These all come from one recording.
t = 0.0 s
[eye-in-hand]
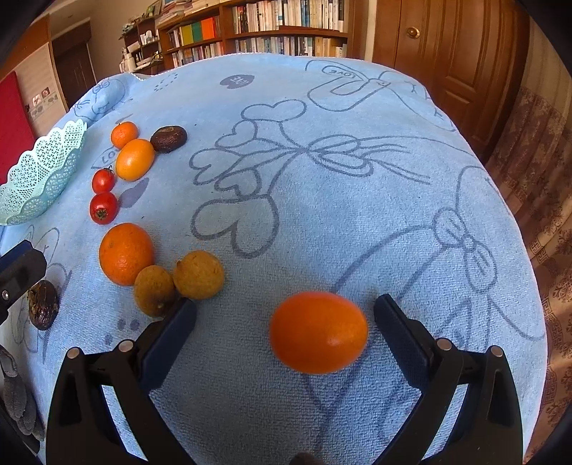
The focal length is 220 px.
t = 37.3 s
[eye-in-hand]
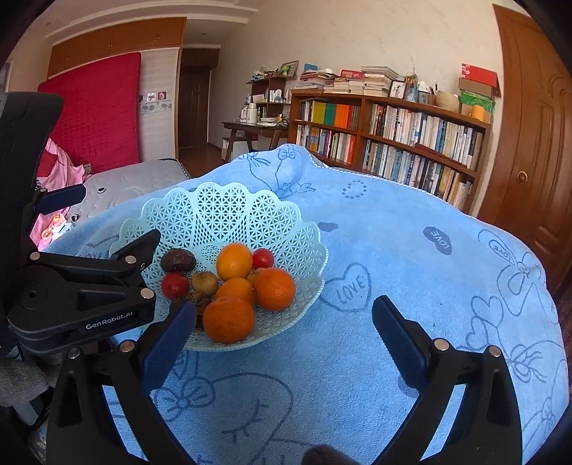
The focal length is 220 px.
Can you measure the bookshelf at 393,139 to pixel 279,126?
approximately 109.6 centimeters

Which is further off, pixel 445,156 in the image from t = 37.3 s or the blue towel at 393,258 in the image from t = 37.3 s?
pixel 445,156 in the image from t = 37.3 s

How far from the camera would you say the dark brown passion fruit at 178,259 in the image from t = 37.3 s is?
approximately 19.8 centimeters

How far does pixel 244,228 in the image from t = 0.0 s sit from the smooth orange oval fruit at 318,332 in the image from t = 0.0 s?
approximately 8.3 centimeters

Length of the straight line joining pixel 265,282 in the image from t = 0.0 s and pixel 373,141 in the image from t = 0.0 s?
approximately 17.2 centimeters

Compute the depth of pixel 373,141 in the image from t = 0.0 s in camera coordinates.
approximately 19.2 centimeters

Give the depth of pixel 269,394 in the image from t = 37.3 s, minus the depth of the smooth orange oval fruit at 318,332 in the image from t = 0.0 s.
5.9 centimeters

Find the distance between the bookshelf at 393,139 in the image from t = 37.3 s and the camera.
approximately 115.0 centimeters

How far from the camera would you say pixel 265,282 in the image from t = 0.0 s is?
approximately 11.7 centimeters

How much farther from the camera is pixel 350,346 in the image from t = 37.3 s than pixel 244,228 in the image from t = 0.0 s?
3.8 centimeters

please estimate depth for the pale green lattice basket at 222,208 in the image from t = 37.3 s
approximately 28.2 centimeters

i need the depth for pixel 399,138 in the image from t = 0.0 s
approximately 19.8 centimeters

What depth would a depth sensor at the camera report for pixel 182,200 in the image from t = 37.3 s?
approximately 25.7 centimeters

